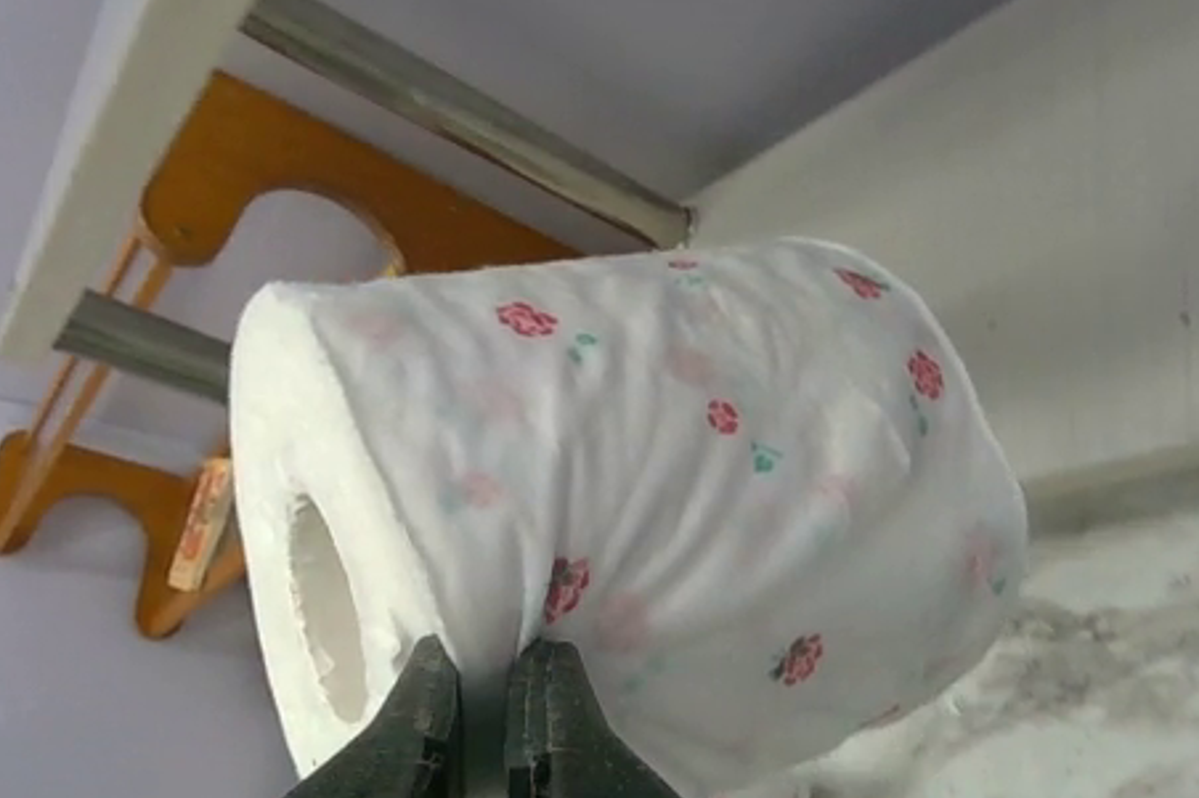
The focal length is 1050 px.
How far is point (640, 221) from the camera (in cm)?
52.5
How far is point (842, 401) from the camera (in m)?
0.17
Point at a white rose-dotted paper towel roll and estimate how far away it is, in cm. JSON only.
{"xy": [714, 470], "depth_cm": 15.6}
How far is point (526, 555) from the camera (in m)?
0.14
